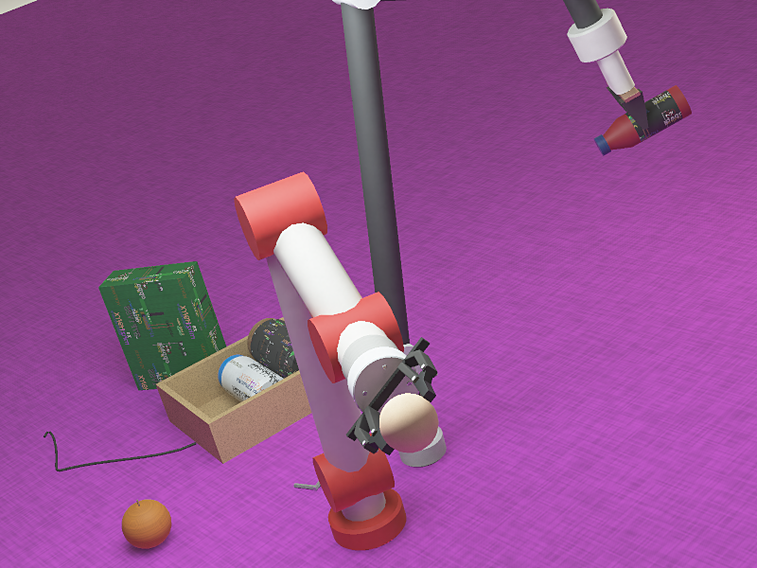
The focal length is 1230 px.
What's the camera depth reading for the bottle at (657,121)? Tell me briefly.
About 5.9ft.
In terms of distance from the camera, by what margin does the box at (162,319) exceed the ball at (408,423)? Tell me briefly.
by 3.1ft
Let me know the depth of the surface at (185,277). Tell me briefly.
Around 6.8ft.
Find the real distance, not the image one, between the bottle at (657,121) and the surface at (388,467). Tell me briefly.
About 2.1ft apart.
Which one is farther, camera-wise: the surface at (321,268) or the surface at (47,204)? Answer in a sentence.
The surface at (47,204) is further.
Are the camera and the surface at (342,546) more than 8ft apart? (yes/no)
no
